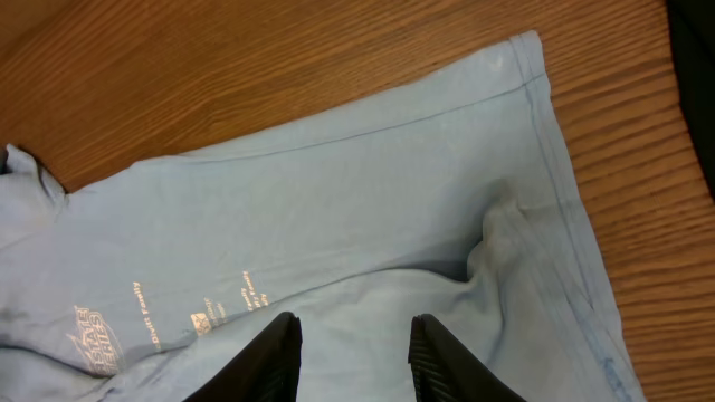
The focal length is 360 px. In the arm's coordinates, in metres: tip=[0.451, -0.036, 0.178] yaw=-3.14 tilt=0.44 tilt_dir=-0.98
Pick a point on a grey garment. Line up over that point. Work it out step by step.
Grey garment: pixel (388, 211)
Going straight down, the gripper lands at: (418, 230)
Gap right in the image ≈ -0.024 m
Gap up in the image ≈ 0.013 m
Image right, in the arm's axes = (cos(yaw), sin(yaw)) = (cos(-3.14), sin(-3.14)) = (-1.000, -0.002)
Image up, in the arm's axes = (-sin(yaw), cos(yaw)) = (0.002, -1.000)
Move = gap right * image right + gap up * image up = -0.024 * (-1.000, -0.002) + 0.013 * (0.002, -1.000) = (0.024, -0.013) m
Target = tip + move = (0.451, -0.036) + (0.024, -0.013) = (0.475, -0.049) m
Length of the move = sqrt(0.024^2 + (-0.013)^2) = 0.027 m
Already lined up (within 0.02 m)? 0.027 >= 0.02, so no
